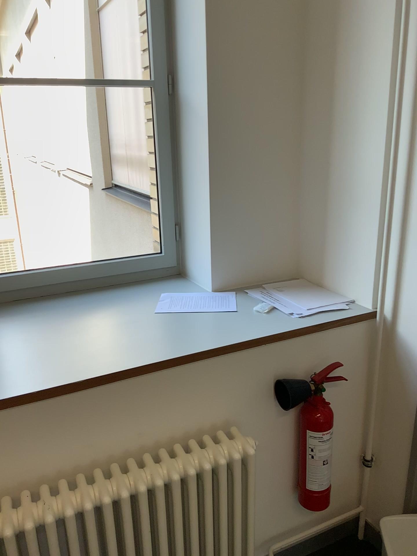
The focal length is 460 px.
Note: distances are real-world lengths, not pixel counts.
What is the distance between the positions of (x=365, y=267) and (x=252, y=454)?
74 centimetres

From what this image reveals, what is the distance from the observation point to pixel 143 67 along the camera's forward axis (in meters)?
2.06

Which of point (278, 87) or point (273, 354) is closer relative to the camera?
point (273, 354)

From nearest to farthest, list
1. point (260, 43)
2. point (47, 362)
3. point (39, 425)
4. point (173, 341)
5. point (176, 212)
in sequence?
point (39, 425)
point (47, 362)
point (173, 341)
point (260, 43)
point (176, 212)

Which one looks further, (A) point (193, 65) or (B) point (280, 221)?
(B) point (280, 221)

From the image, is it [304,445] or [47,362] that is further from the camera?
[304,445]

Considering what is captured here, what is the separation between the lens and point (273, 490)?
1.65 m

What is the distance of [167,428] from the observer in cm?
138

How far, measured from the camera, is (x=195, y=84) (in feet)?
5.60

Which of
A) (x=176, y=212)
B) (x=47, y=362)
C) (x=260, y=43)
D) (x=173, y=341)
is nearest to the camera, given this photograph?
(x=47, y=362)

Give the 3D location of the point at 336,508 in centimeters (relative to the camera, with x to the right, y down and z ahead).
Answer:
(51, 93, 182)

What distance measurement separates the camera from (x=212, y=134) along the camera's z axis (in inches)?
66.5

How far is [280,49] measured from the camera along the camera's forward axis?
5.63 ft

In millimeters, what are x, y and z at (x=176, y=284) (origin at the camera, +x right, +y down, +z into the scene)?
(-135, 54, 1972)

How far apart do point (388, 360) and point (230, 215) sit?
79 centimetres

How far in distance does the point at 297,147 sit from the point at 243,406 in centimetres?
103

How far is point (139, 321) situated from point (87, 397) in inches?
15.0

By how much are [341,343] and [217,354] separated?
0.49 meters

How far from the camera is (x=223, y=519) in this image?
1350 mm

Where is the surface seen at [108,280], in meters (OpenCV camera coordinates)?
(-0.42, 0.04, 1.96)

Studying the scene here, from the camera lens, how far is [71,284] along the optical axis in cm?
189

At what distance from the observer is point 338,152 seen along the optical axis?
1.66m

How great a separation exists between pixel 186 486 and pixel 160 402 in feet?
0.78
